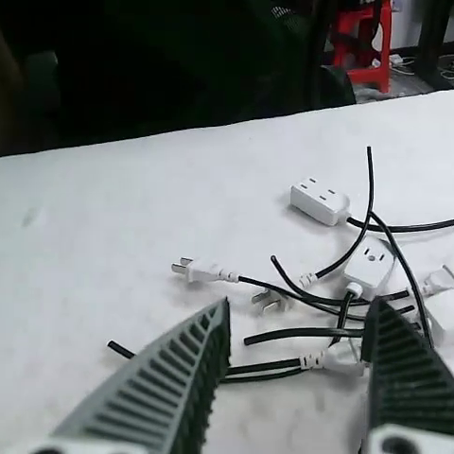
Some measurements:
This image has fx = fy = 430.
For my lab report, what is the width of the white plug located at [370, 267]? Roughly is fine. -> 3cm
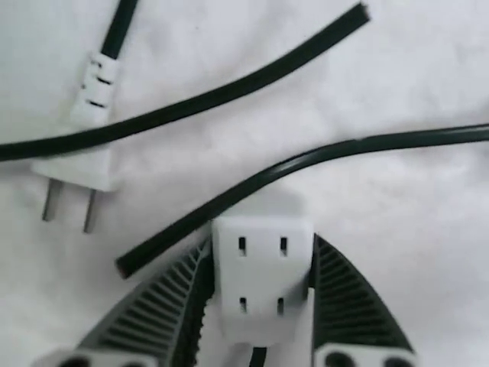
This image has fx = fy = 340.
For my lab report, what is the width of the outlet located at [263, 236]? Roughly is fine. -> 3cm
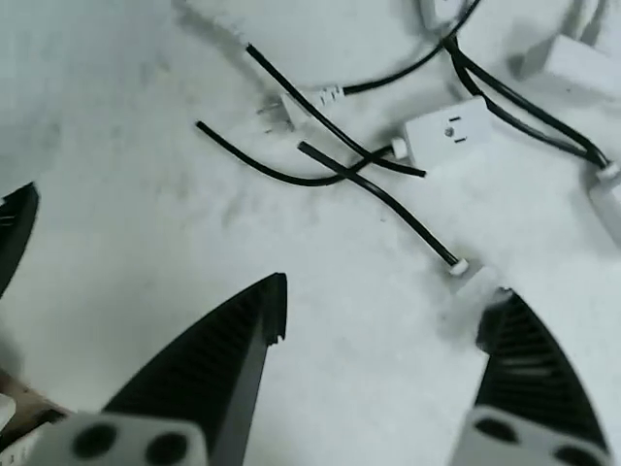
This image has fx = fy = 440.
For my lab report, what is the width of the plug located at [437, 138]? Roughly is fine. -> 3cm
